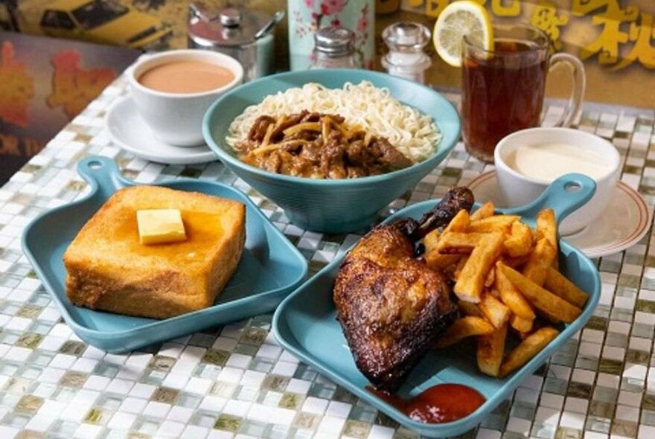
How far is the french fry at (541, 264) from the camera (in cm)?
112.6
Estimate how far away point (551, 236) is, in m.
1.160
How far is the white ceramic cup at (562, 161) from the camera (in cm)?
126.6
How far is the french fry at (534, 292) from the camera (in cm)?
111.0
